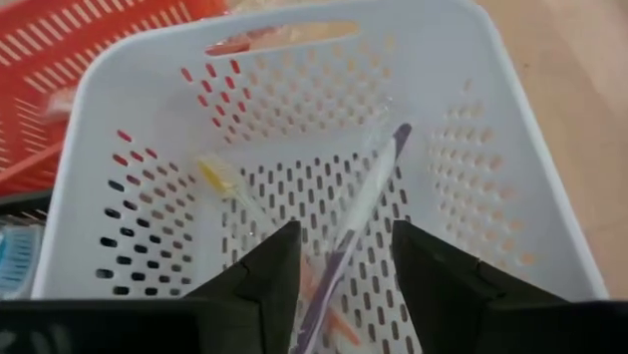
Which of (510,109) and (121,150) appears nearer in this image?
(510,109)

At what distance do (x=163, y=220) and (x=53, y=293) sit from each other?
56mm

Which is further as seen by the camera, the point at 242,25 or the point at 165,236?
the point at 165,236

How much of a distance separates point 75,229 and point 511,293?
11.8 centimetres

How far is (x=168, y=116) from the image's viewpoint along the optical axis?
14.5 centimetres

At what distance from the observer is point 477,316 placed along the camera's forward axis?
0.194ft

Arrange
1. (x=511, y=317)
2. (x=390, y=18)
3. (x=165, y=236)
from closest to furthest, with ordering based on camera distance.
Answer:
(x=511, y=317) < (x=390, y=18) < (x=165, y=236)

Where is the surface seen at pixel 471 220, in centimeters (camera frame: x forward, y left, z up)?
(13.7, -6.7, -1.9)

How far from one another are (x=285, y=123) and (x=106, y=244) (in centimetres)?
9.8

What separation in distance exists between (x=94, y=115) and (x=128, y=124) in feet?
0.04

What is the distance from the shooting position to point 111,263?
0.11 metres

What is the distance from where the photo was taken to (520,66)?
0.20 meters

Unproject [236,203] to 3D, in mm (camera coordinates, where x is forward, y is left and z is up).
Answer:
(178, 43, -15)

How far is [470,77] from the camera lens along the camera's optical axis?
0.403ft

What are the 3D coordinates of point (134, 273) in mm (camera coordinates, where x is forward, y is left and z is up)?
(122, 69, -37)

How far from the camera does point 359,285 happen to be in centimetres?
15.9

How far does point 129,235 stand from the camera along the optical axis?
0.12 m

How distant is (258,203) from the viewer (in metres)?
0.18

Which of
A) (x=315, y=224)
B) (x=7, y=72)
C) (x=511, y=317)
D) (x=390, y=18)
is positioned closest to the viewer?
(x=511, y=317)

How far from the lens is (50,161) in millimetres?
145

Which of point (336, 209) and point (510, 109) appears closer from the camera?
point (510, 109)

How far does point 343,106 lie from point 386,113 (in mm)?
25
